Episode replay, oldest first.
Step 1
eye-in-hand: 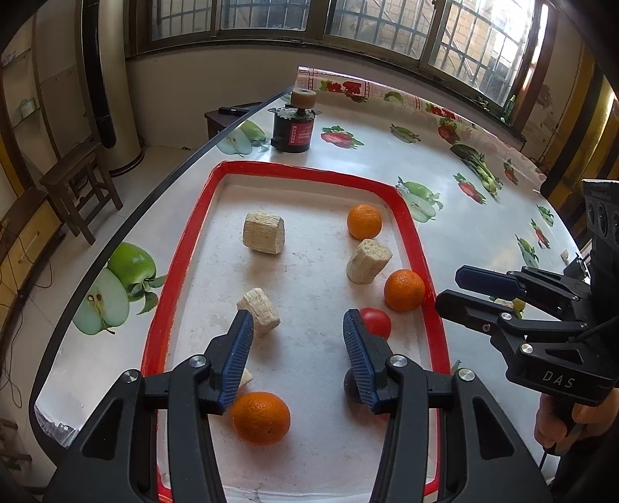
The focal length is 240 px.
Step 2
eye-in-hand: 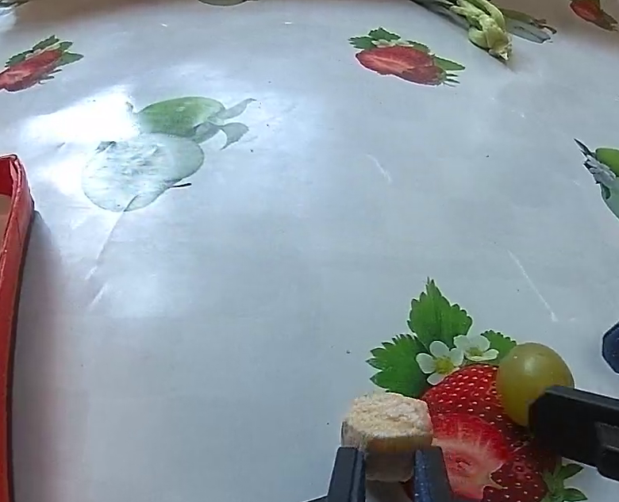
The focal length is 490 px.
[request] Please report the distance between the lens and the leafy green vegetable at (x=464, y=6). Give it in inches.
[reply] 14.7 inches.
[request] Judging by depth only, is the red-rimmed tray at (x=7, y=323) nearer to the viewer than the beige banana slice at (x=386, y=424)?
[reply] No.
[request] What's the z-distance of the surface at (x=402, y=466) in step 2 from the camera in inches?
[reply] 4.7 inches.
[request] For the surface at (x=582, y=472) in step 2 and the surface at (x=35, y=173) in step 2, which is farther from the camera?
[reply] The surface at (x=35, y=173) in step 2.
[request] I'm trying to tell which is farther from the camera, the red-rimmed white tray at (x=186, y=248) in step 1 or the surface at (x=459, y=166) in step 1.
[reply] The surface at (x=459, y=166) in step 1.
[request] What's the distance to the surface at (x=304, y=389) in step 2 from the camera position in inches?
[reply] 5.9 inches.
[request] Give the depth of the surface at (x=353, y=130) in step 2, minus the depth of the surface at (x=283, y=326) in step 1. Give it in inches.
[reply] 3.1 inches.
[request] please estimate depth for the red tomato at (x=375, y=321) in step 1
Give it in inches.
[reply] 6.1 inches.
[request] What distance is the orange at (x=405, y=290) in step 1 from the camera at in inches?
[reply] 6.8 inches.
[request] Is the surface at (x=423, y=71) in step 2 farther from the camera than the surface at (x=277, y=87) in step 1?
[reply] No.
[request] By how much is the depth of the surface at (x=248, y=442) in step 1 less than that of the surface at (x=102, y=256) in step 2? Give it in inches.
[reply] 3.3 inches.
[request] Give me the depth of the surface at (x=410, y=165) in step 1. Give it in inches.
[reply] 14.2 inches.
